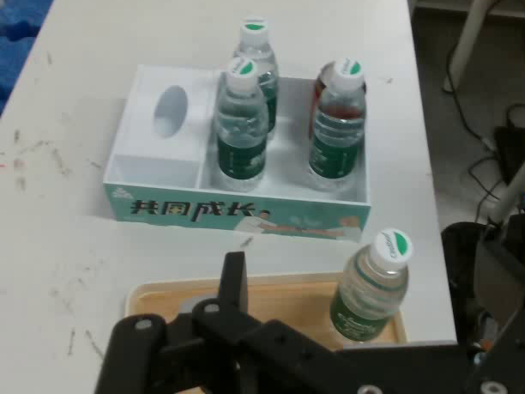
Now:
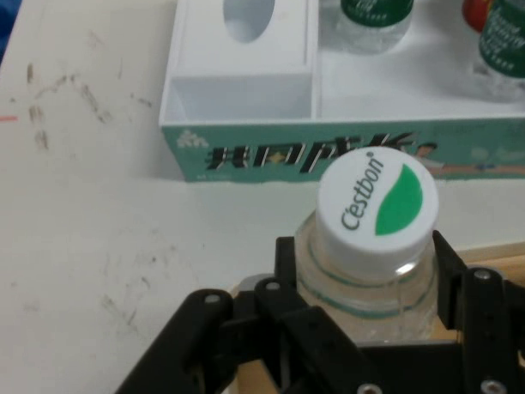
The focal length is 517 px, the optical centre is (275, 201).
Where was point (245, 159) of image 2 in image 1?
[156, 209]
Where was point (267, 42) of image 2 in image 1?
[177, 140]
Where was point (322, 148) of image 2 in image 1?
[202, 207]
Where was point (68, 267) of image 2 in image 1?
[29, 268]
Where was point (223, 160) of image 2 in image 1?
[141, 208]
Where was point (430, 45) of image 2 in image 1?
[286, 150]
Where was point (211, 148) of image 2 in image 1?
[134, 200]
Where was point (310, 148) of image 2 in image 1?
[195, 206]
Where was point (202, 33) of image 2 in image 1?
[138, 130]
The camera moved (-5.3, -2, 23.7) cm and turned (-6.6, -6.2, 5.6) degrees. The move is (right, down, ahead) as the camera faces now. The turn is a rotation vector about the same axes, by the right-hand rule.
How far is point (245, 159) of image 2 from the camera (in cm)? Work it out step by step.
Match in image 1: (156, 209)
Lens distortion: small
With the camera's turn undone = (156, 209) rotated by (6.6, 6.2, -5.6) degrees = (212, 158)
Disparity in x = 212 - 245 = -33 px
Pixels from centre = 212 - 275 = -63 px
Depth = (focal length × move right - pixels from centre × move ahead) / disparity = (517 × (-5.3) - (-63) × 23.7) / (-33) = (-2740.1 - (-1493.1)) / (-33) = -1247 / (-33) = 37.8 cm
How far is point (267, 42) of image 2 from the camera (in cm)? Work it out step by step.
Match in image 1: (177, 140)
Lens distortion: small
With the camera's turn undone = (177, 140) rotated by (6.6, 6.2, -5.6) degrees = (224, 87)
Disparity in y = 87 - 42 = 45 px
Pixels from centre = 87 - 201 = -114 px
Depth = (focal length × move down - pixels from centre × move ahead) / disparity = (517 × (-2) - (-114) × 23.7) / 45 = (-1034 - (-2701.8)) / 45 = 1667.8 / 45 = 37.1 cm
